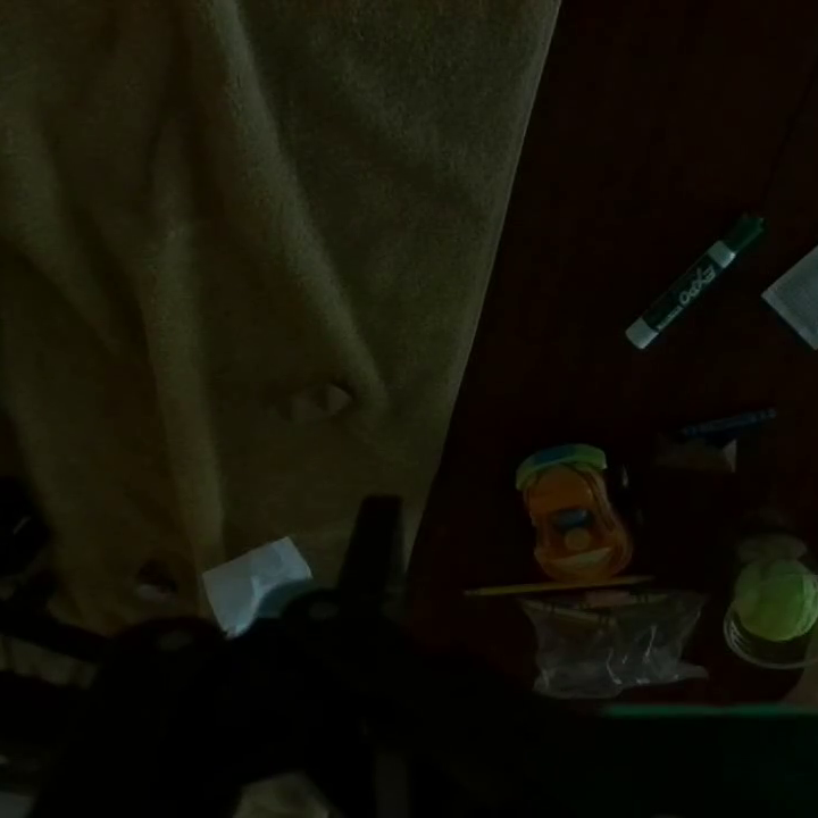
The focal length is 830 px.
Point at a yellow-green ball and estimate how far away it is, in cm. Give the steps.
Position in the image: (778, 592)
Edge pixels: (777, 559), (777, 641)
Size in pixels = 641 - 559 = 82 px
Physical size ≈ 6.1 cm
Depth = focal length · physical size / size in pixels = 830 · 6.1 / 82 = 61.7 cm
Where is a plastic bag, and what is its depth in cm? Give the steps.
Position in the image: (611, 632)
Edge pixels: (538, 652), (691, 633)
Size in pixels = √((691 - 538)² + (652 - 633)²) = 154 px
Physical size ≈ 13.7 cm
Depth = focal length · physical size / size in pixels = 830 · 13.7 / 154 = 73.8 cm
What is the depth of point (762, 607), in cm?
61.7
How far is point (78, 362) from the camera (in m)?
0.66
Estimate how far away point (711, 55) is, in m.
0.52
